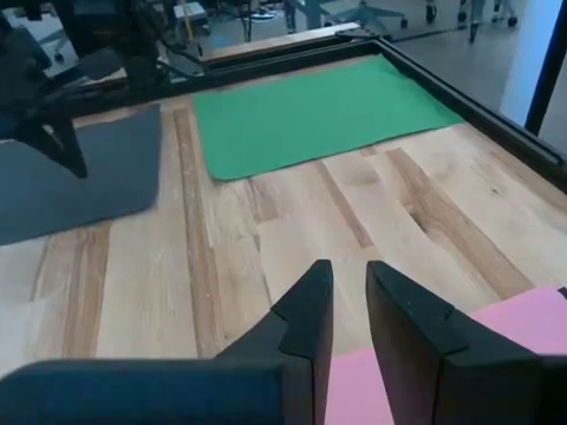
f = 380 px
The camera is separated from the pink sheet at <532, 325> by 242 mm.
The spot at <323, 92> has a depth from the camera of 548 mm.
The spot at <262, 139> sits 468 mm from the camera.
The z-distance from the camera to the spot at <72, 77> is 374 mm.
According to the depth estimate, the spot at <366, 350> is 247 mm from the camera.
